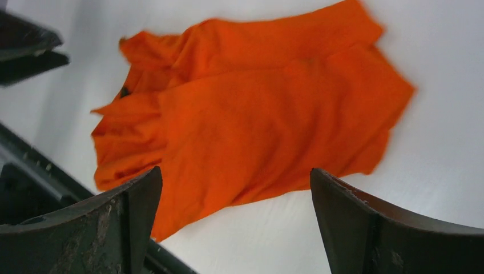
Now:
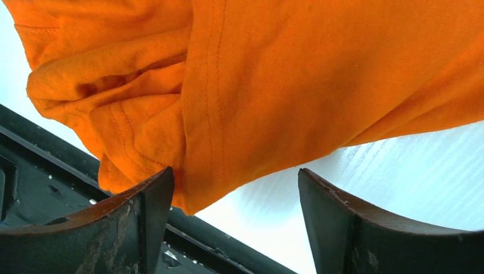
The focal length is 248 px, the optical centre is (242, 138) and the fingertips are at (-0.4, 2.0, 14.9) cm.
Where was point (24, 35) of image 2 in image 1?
[98, 150]
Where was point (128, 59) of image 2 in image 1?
[139, 161]
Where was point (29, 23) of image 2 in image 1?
[101, 145]
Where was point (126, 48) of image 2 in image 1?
[139, 156]
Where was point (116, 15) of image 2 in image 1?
[137, 141]
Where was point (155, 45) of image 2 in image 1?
[151, 155]
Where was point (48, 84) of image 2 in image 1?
[103, 172]
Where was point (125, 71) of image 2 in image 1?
[137, 166]
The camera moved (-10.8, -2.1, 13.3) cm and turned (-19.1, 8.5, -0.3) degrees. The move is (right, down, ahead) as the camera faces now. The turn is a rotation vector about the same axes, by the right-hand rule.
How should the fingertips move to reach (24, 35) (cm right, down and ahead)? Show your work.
In image 1: (98, 150)
Lens distortion: too large to triangulate
Depth by eye ≈ 15.7 cm
Right of the camera ≈ -14.0 cm
Down from the camera ≈ -6.6 cm
Offset = (right, down, depth) − fingertips = (-14.0, -6.6, 15.7) − (-0.4, 2.0, 14.9) = (-13.6, -8.6, 0.8) cm
Would closing now pinch that exact spot? no
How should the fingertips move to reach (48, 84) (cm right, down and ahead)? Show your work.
In image 1: (103, 172)
Lens distortion: small
With the camera's turn undone = (103, 172) rotated by (19.1, -8.5, 0.3) degrees = (48, 87)
Shift in y = 87 − 84 = 3 px, too small to triangulate
Depth by eye ≈ 13.9 cm
Right of the camera = (x − centre x) × depth / focal length = (48 − 242) × 13.9 / 248 = -10.9 cm
Down from the camera = (y − centre y) × depth / focal length = (84 − 138) × 13.9 / 248 = -3.0 cm
Offset = (right, down, depth) − fingertips = (-10.9, -3.0, 13.9) − (-0.4, 2.0, 14.9) = (-10.5, -5.0, -1.0) cm
Would closing now pinch that exact spot? no
